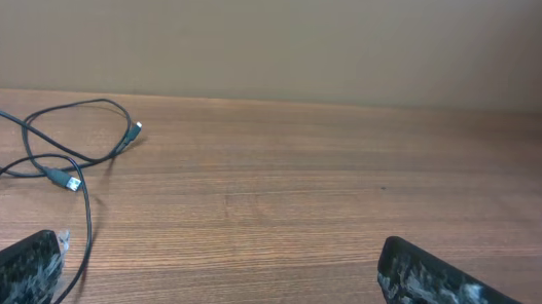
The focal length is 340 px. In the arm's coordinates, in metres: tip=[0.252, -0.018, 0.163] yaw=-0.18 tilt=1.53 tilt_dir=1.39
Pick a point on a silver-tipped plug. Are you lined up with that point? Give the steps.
Silver-tipped plug: pixel (72, 185)
Where the gripper would land, going straight down: below the image
Error right in the image ≈ -0.153 m
Error up in the image ≈ 0.228 m
Image right, in the arm's axes = (cos(yaw), sin(yaw)) = (cos(-0.18), sin(-0.18)) = (0.984, -0.179)
Image up, in the arm's axes = (-sin(yaw), cos(yaw)) = (0.179, 0.984)
Move = error right × image right + error up × image up = -0.153 × (0.984, -0.179) + 0.228 × (0.179, 0.984) = (-0.110, 0.252) m
New position = tip + move = (0.252, -0.018) + (-0.110, 0.252) = (0.142, 0.234) m
Length of the move = √((-0.110)² + 0.252²) = 0.275 m
Lined up (within 0.02 m)? 0.275 ≥ 0.02, so no
